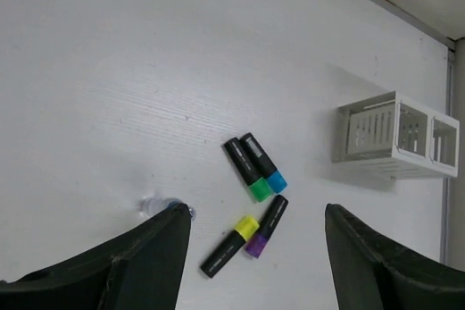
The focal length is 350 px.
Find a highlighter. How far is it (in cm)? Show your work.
Position in the image: (246, 227)
Opposite edges: (204, 272), (254, 219)
Apparent size = √((254 - 204)² + (272 - 219)²) = 73 px
Physical size ≈ 10.4 cm
Depth = focal length · physical size / apparent size = 350 · 10.4 / 73 = 49.9 cm
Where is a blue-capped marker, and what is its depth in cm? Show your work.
Position in the image: (261, 160)
Opposite edges: (243, 135), (282, 190)
Apparent size = √((282 - 243)² + (190 - 135)²) = 67 px
Physical size ≈ 10.6 cm
Depth = focal length · physical size / apparent size = 350 · 10.6 / 67 = 55.4 cm
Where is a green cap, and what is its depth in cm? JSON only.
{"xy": [261, 189], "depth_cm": 53.3}
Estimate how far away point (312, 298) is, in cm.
59.9
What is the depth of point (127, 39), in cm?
45.1
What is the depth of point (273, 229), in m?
0.547
